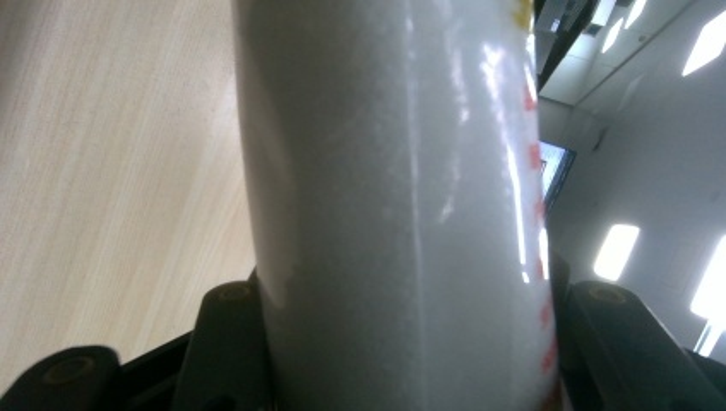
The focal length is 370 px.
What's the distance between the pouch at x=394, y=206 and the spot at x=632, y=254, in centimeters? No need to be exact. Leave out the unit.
380

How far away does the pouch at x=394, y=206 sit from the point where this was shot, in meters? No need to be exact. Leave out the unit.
0.05

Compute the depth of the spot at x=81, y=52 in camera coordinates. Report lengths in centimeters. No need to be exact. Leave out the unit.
15

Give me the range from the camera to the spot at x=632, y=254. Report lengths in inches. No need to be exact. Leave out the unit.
122

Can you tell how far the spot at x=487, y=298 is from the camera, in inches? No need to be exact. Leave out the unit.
2

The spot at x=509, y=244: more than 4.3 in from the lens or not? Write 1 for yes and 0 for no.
0

